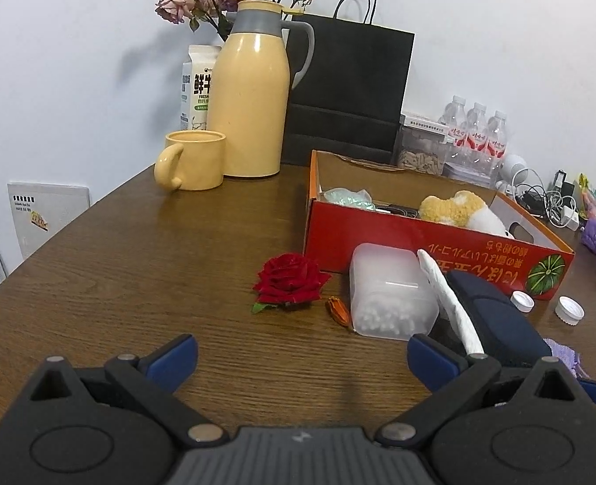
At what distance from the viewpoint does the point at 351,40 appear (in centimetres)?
56.7

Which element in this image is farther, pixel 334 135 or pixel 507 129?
pixel 507 129

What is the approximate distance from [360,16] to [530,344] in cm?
73.8

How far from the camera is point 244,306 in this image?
26.1 cm

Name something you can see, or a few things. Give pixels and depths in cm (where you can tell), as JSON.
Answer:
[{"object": "clear plastic tub", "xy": [387, 292]}, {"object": "red rose", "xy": [290, 277], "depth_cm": 25.3}, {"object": "black paper bag", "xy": [349, 93], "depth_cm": 61.4}, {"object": "plush toy", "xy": [455, 208], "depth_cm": 40.3}, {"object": "yellow flask", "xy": [252, 107], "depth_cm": 49.7}, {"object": "mug", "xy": [193, 160], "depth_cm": 45.0}]

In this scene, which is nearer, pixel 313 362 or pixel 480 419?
pixel 480 419

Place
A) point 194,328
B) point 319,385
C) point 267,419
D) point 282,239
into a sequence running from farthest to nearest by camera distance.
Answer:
1. point 282,239
2. point 194,328
3. point 319,385
4. point 267,419

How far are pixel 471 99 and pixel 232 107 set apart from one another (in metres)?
0.591

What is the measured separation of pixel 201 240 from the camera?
0.347 metres

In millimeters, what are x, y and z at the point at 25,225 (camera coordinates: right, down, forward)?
(-1003, -76, 901)

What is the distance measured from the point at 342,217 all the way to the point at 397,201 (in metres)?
0.259

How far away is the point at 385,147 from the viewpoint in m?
0.650

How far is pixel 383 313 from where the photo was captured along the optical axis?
233 mm

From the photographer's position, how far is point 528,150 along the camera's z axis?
727 millimetres

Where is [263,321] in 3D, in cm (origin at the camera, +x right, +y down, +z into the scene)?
(-2.7, 6.1, 24.8)

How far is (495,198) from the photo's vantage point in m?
0.492

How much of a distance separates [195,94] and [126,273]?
421 millimetres

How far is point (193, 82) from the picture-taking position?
548mm
